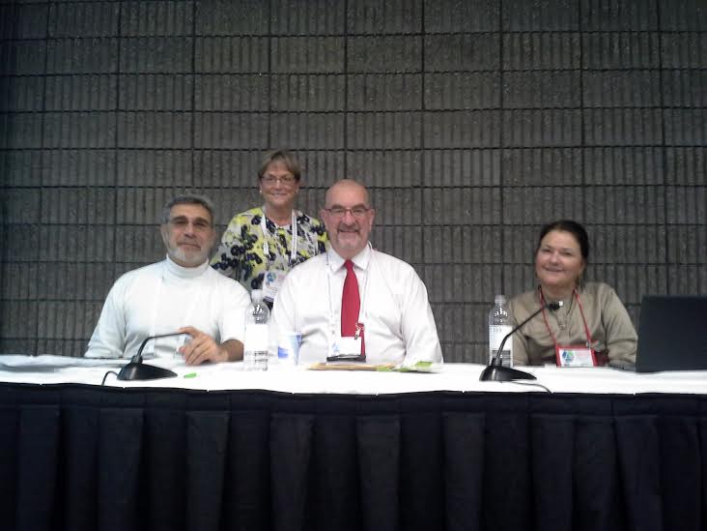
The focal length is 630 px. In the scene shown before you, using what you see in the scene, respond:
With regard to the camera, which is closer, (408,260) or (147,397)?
(147,397)

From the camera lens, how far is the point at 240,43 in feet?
14.2

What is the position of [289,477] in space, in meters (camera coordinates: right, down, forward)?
(-0.15, 0.50, 1.49)

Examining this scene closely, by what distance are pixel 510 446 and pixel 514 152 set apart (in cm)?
307

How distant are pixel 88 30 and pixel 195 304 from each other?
8.66 feet

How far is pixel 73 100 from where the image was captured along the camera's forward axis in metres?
4.38

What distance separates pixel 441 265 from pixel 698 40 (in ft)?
7.39

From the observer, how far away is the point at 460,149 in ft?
14.0

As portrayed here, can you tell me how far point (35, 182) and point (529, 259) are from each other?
343 centimetres

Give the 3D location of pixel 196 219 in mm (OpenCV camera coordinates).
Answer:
(-722, -213, 2904)

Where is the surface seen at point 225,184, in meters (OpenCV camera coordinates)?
(-0.87, -0.55, 4.31)

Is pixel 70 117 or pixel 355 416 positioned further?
pixel 70 117

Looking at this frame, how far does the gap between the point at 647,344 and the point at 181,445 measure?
1385mm

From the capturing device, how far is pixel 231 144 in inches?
171

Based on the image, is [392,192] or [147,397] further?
[392,192]

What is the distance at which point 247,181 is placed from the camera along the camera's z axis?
14.2 ft

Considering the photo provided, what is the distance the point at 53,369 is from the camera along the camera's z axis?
1934 millimetres

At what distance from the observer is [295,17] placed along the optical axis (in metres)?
4.34

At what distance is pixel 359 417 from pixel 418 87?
317 centimetres

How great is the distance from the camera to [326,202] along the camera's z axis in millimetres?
2967

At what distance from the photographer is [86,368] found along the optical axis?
198 centimetres
